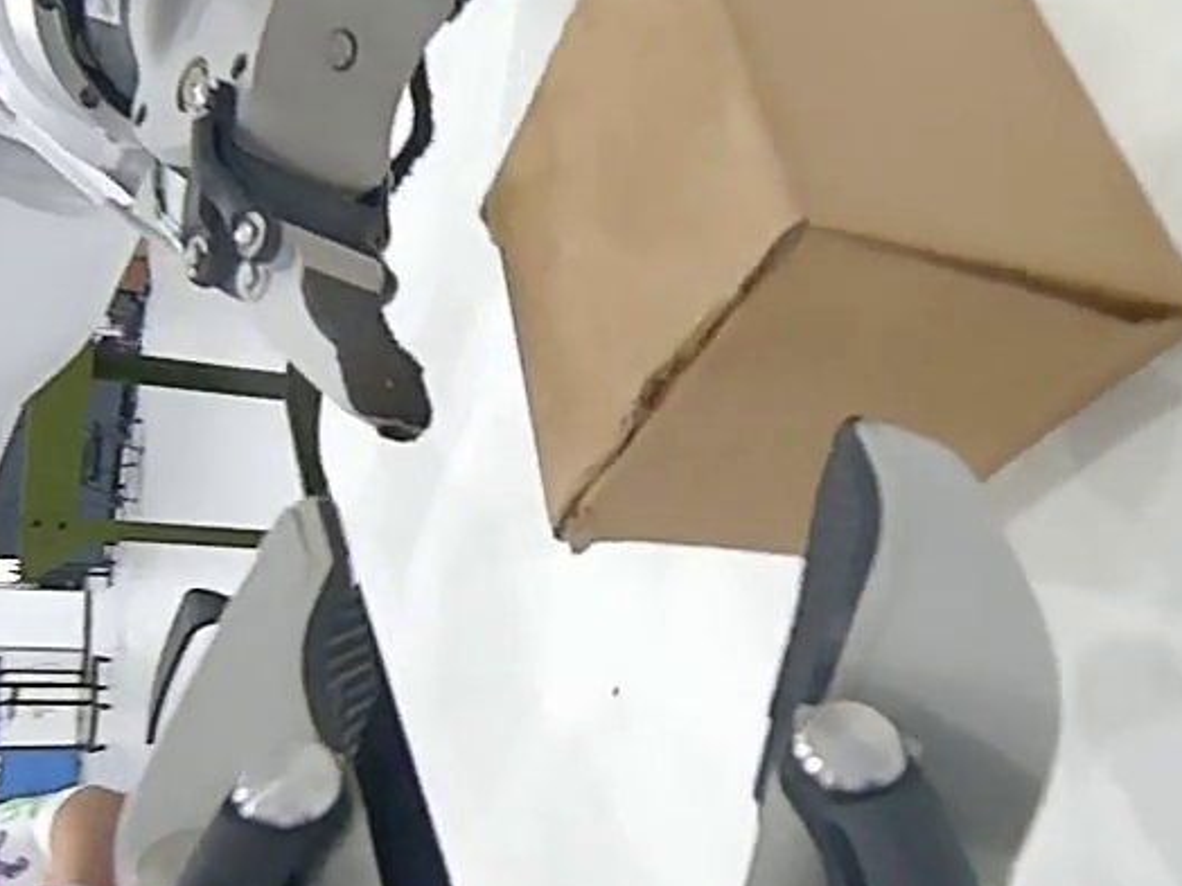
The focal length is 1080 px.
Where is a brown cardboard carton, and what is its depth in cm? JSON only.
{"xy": [804, 179], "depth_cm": 14.2}
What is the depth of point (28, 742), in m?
5.049
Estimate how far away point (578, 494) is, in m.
0.189
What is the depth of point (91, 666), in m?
5.175
